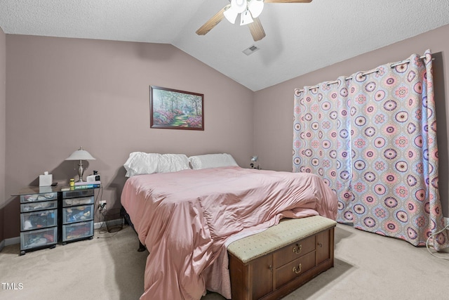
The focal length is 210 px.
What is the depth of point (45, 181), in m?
2.465
